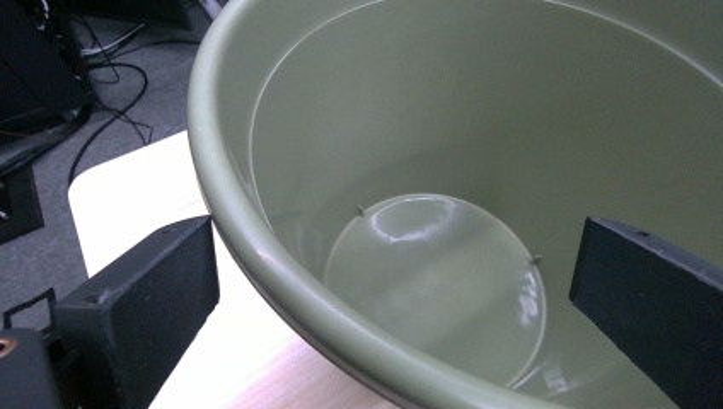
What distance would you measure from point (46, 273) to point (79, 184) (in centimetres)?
101.5

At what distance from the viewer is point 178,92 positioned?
1.47 metres

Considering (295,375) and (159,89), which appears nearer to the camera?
(295,375)

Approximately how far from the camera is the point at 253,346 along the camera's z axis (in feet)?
0.84

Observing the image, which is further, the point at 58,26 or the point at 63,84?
the point at 58,26

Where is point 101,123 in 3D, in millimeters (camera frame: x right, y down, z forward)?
(-979, -306, 1382)

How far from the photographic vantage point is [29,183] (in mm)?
1230

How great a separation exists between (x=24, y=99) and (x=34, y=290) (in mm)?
594

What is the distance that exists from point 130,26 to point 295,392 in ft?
6.57

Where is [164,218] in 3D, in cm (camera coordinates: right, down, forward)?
(-16.9, 1.2, 31.6)

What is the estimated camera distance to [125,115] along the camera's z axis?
139.9cm

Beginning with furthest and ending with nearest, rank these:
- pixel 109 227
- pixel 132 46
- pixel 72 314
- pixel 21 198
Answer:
pixel 132 46, pixel 21 198, pixel 109 227, pixel 72 314

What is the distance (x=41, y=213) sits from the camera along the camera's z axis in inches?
46.54

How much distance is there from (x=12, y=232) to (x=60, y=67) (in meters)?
0.54

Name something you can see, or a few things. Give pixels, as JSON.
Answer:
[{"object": "bucket", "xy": [222, 200]}]

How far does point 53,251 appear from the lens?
1.11 m

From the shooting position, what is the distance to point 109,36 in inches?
65.07

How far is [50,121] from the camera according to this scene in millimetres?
1283
